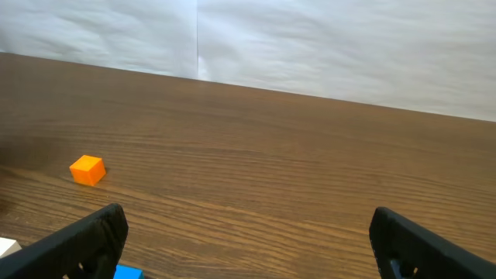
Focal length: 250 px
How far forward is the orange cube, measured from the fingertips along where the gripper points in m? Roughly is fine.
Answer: 0.18 metres
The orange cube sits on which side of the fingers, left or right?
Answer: Left
